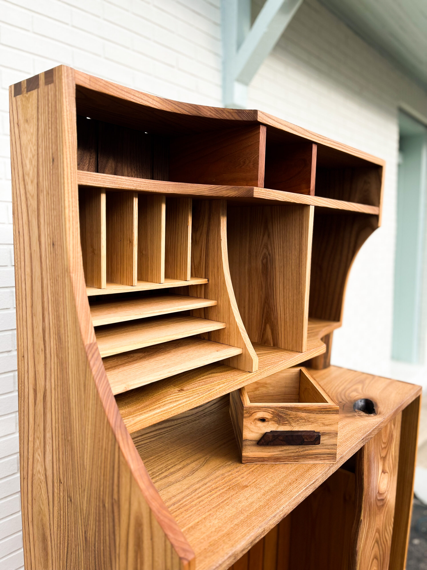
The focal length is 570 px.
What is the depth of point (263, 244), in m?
1.284
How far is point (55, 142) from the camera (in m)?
0.872
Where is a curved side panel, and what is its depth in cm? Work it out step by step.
Position in the image: (218, 280)
Edge pixels: (199, 200), (240, 369)
Apparent size = sqrt((240 - 199)^2 + (369 - 200)^2) = 174 px
True size: about 34.8 cm
Distance from the camera = focal length * true size / apparent size = 570 * 34.8 / 174 = 114.0 cm
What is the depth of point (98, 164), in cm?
113.4
